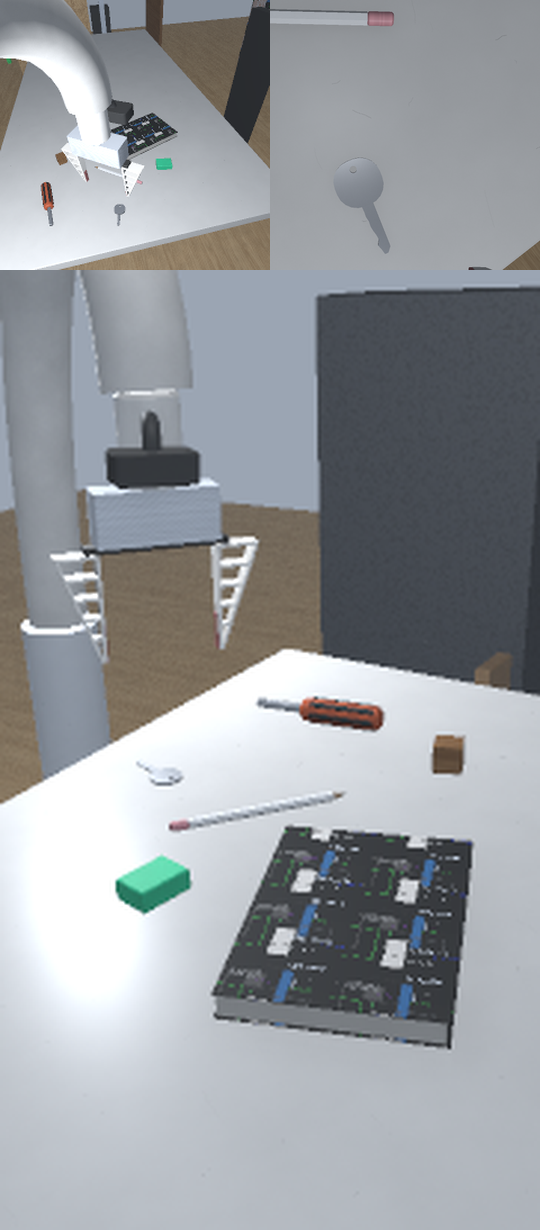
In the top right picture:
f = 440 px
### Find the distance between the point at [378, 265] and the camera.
251 mm

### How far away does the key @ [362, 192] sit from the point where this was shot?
247 mm

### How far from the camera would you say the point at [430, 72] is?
255 mm

